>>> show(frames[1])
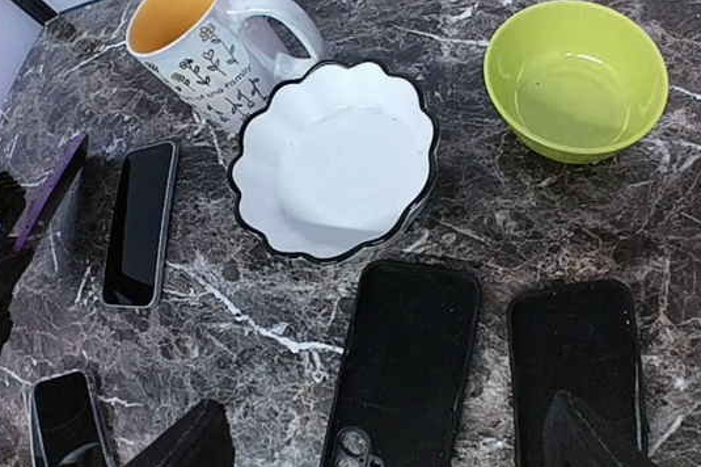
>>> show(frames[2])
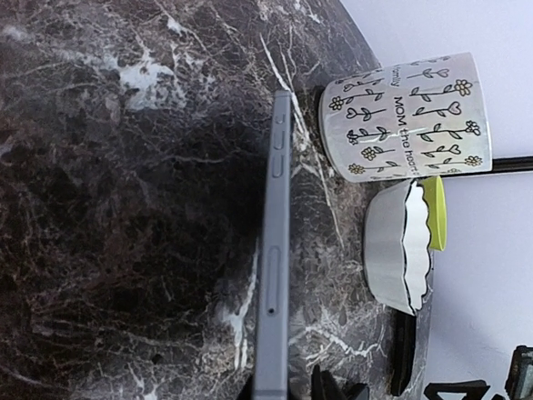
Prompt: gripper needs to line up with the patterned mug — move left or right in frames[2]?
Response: Right.

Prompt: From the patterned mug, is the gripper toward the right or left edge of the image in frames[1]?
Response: Right.

